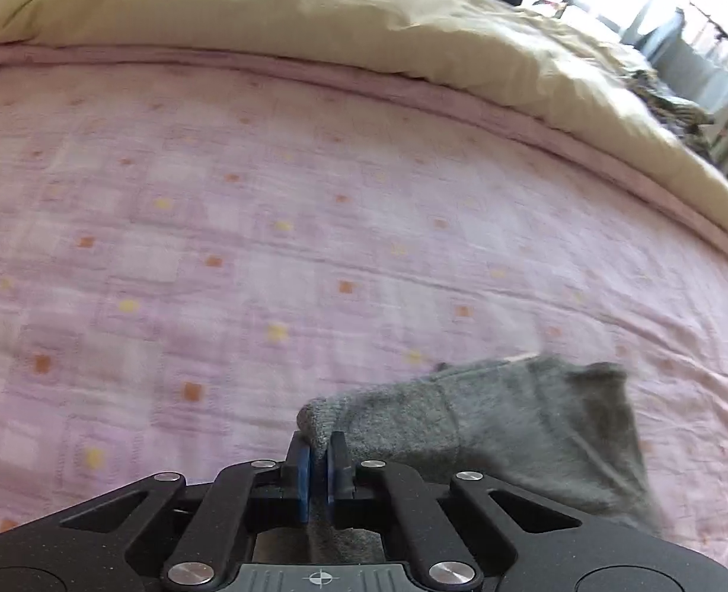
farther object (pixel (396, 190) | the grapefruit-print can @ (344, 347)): Not in the image
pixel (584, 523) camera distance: 6.7 cm
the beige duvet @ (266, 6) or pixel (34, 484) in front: Pixel (34, 484)
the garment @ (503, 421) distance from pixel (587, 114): 51.7 cm
